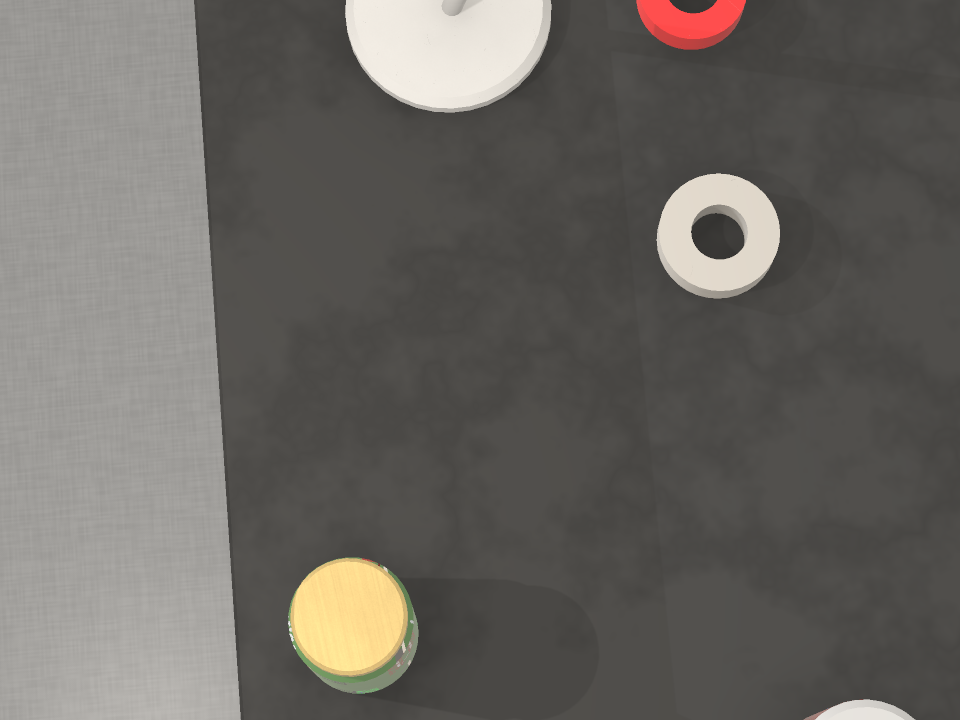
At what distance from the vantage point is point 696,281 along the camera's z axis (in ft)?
4.510

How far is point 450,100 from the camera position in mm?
1399

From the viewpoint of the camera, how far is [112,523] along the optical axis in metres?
2.149

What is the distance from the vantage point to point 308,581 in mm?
1248

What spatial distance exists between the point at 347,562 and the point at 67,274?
1.007 m

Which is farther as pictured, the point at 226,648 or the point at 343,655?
the point at 226,648

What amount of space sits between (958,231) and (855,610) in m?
0.226

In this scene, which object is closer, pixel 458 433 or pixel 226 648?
pixel 458 433

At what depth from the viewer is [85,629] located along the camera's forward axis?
213.1 centimetres

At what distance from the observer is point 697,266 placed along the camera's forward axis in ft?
4.515

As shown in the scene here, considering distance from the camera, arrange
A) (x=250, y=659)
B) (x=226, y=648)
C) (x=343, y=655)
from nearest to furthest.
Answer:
(x=343, y=655), (x=250, y=659), (x=226, y=648)

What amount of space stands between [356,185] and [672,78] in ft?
0.634

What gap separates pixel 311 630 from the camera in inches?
48.94

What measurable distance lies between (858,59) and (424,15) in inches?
9.95

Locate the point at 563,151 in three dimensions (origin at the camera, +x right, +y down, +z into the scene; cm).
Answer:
(4.8, -12.0, 141.0)

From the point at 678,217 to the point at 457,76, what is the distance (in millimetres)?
150

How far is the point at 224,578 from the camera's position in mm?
2139

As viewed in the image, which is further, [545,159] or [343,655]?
[545,159]

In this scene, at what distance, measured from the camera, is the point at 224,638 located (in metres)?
2.129

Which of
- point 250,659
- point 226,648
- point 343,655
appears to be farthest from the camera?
point 226,648

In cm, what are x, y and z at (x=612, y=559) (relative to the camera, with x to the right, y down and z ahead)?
(7.4, 11.1, 136.3)

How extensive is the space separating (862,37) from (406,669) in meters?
0.450

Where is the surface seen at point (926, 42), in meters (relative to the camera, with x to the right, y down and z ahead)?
(0.259, -0.184, 1.422)
